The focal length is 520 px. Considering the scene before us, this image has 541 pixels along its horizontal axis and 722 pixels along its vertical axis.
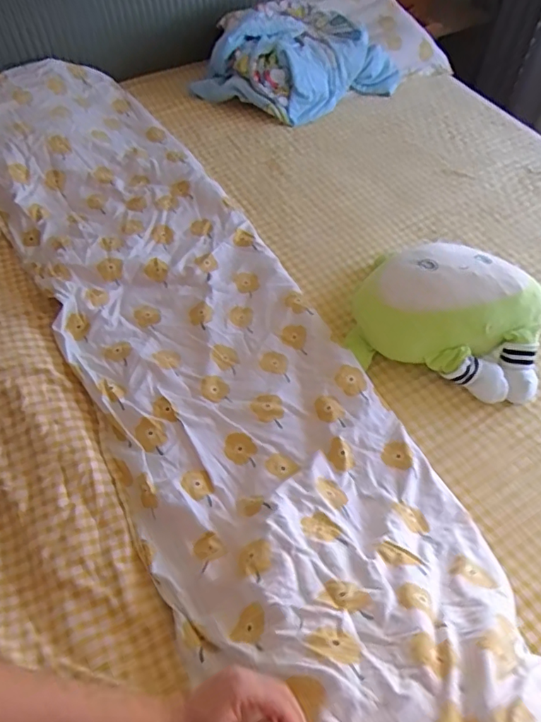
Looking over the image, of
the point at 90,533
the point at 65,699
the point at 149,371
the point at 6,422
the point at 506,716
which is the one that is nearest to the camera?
the point at 65,699

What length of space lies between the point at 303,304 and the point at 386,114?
849 mm

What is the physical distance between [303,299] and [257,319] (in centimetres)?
10.9

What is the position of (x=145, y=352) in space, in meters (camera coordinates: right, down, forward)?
(-0.244, -0.017, 1.008)

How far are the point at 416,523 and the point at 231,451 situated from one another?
0.32m

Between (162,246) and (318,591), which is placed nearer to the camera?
(318,591)

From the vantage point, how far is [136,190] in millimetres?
1318

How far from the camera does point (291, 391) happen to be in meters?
0.98

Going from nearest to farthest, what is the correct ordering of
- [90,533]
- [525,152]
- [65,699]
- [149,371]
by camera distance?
[65,699], [90,533], [149,371], [525,152]

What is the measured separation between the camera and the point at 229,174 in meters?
1.43

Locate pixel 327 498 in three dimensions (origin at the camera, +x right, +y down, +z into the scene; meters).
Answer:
(0.087, 0.215, 0.826)

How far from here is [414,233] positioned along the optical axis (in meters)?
1.30

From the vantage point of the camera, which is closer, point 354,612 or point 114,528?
point 354,612

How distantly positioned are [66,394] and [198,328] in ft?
0.95

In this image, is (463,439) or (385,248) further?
(385,248)

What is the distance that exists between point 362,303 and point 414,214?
396 millimetres

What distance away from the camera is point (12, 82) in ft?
4.41

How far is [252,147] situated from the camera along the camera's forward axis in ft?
4.89

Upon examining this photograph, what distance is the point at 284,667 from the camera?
526 millimetres

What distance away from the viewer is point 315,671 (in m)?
0.50

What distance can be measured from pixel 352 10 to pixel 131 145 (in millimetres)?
946

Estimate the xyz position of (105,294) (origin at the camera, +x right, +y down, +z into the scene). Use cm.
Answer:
(-34.7, -13.8, 108.3)

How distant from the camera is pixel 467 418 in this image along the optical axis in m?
1.00
